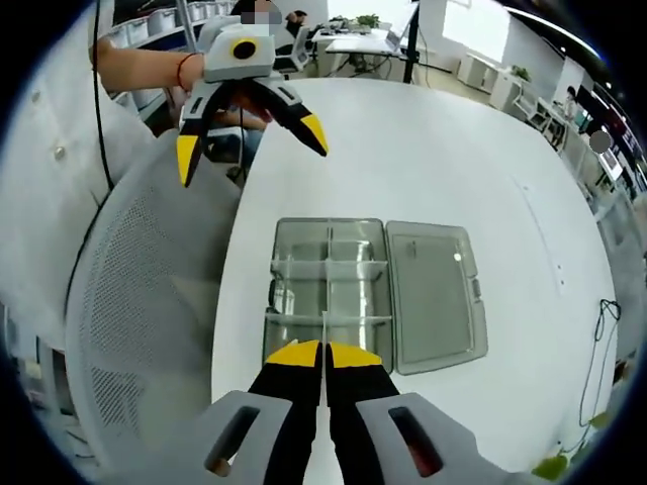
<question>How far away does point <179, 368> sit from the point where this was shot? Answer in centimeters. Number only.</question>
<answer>17</answer>
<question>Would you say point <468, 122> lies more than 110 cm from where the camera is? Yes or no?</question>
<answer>No</answer>
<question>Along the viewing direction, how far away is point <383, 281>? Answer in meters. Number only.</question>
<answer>0.21</answer>
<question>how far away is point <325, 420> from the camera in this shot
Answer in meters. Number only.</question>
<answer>0.17</answer>
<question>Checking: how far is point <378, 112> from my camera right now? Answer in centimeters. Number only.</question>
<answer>42</answer>
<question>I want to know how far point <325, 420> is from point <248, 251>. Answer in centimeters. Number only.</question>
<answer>22</answer>
